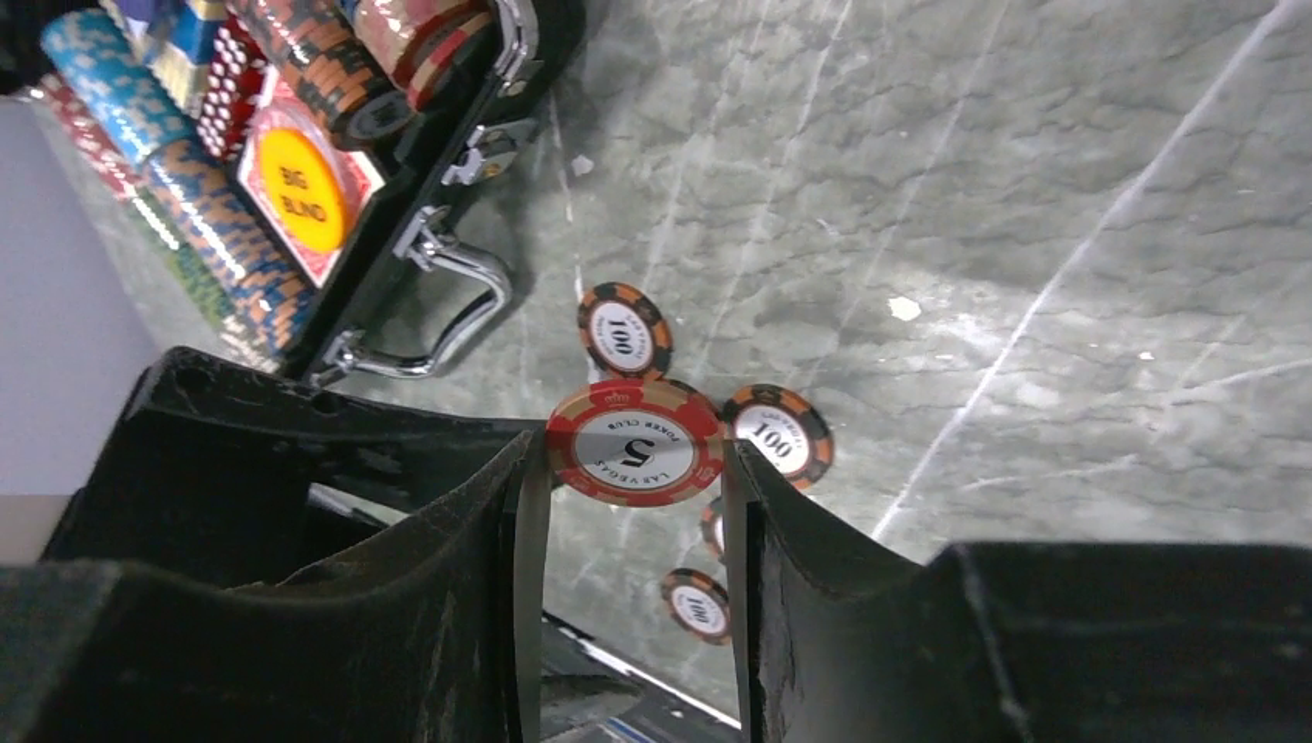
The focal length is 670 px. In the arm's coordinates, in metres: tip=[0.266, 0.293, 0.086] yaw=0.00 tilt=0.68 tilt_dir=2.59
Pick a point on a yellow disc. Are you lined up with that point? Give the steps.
Yellow disc: at (302, 186)
Where the gripper would land if it went straight down: (642, 452)
Offset right in the image ~ -0.188 m
Offset up in the image ~ 0.022 m
Image right, in the arm's axes = (cos(yaw), sin(yaw)) = (cos(0.00), sin(0.00)) = (1.000, 0.000)
Image up, in the arm's axes = (-sin(yaw), cos(yaw)) = (0.000, 1.000)
Move = offset right * image right + offset up * image up = -0.188 * (1.000, 0.000) + 0.022 * (0.000, 1.000) = (-0.188, 0.022) m
New position = tip + move = (0.266, 0.293) + (-0.188, 0.022) = (0.078, 0.315) m
Length of the move = sqrt((-0.188)**2 + 0.022**2) = 0.189 m
Lined up (within 0.02 m)? 0.189 >= 0.02, so no
